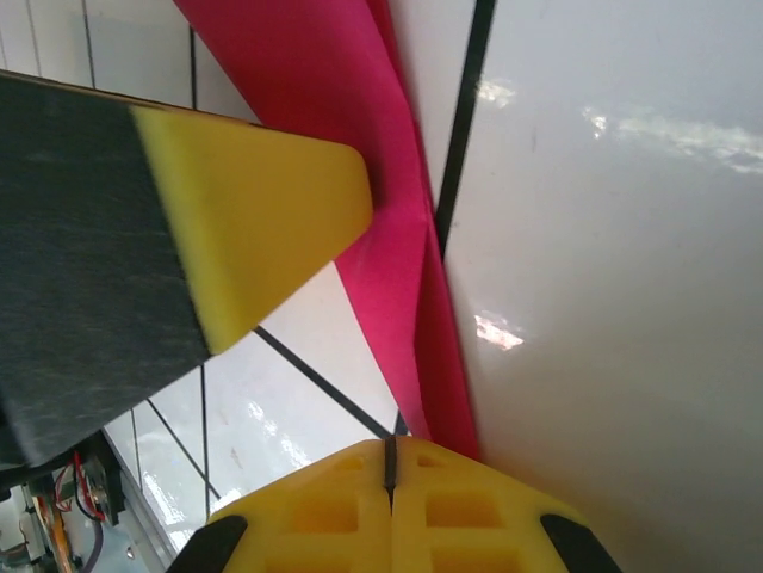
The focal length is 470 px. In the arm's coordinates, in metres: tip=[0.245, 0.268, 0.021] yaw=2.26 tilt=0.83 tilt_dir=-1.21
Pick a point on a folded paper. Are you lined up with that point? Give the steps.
Folded paper: at (394, 288)
Spot straight below the gripper: (428, 444)
Gap right in the picture ≈ -0.005 m
Gap up in the picture ≈ 0.034 m
Picture right, in the arm's axes = (cos(yaw), sin(yaw)) = (cos(2.26), sin(2.26)) = (-0.636, 0.772)
Picture up, in the arm's axes = (-sin(yaw), cos(yaw)) = (-0.772, -0.636)
Move = gap right * picture right + gap up * picture up = -0.005 * (-0.636, 0.772) + 0.034 * (-0.772, -0.636) = (-0.023, -0.025) m
Goal = tip + move = (0.245, 0.268) + (-0.023, -0.025) = (0.222, 0.243) m
Distance to move = sqrt((-0.023)^2 + (-0.025)^2) = 0.034 m
Lined up (within 0.02 m)? 0.034 >= 0.02, so no
